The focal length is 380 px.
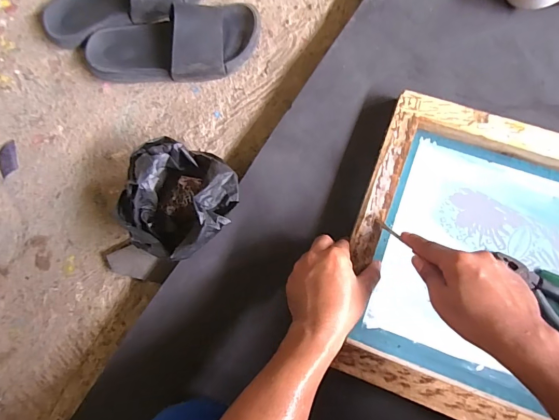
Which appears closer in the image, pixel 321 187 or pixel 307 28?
pixel 321 187

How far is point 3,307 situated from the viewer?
59.1 centimetres

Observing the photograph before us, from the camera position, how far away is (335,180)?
53.2 centimetres

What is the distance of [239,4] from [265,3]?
5.0cm

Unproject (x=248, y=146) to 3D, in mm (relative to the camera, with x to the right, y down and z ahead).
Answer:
(-49, -100, 587)

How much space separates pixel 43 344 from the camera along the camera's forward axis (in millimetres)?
579

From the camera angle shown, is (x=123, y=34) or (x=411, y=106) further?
(x=123, y=34)

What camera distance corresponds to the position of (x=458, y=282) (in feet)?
1.225

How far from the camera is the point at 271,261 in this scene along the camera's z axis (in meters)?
0.541

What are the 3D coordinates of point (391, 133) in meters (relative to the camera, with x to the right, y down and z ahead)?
(0.151, -0.103, 0.503)

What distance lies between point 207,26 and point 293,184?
0.265 metres

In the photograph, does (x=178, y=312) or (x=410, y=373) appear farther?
(x=178, y=312)

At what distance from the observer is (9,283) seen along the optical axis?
0.592m

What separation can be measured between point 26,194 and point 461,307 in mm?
642

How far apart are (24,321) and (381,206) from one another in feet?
1.845

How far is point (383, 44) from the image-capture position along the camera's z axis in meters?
0.539

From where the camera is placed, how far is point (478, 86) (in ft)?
1.713

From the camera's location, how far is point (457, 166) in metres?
0.518

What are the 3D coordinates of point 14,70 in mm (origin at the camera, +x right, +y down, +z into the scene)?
(-442, -232, 618)

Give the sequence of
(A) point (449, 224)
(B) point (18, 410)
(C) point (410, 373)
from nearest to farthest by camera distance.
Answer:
(C) point (410, 373) < (A) point (449, 224) < (B) point (18, 410)

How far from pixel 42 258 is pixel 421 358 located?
576mm

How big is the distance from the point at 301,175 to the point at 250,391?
0.283 meters

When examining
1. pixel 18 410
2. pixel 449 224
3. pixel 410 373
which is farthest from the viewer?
pixel 18 410
